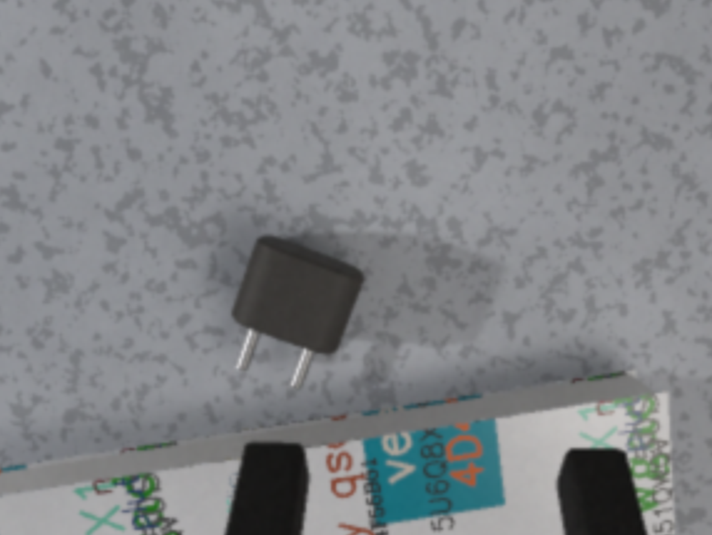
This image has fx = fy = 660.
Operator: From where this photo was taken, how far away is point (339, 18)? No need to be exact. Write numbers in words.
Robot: twenty-two centimetres
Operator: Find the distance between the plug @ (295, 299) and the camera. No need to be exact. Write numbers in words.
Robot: twenty-one centimetres
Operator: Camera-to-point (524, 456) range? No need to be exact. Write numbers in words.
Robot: twenty-one centimetres
